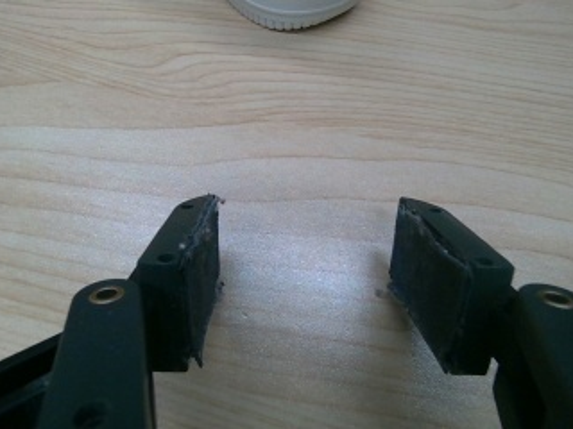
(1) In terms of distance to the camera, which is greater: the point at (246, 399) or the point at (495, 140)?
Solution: the point at (495, 140)
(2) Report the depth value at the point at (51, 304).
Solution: 10.2 cm
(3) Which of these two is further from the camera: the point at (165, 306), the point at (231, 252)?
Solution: the point at (231, 252)
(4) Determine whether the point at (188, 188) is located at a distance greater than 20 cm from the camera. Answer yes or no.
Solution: no
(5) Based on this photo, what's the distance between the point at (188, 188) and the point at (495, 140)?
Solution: 10.5 cm
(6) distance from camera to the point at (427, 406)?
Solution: 9.4 cm
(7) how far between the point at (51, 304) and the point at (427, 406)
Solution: 10.0 cm
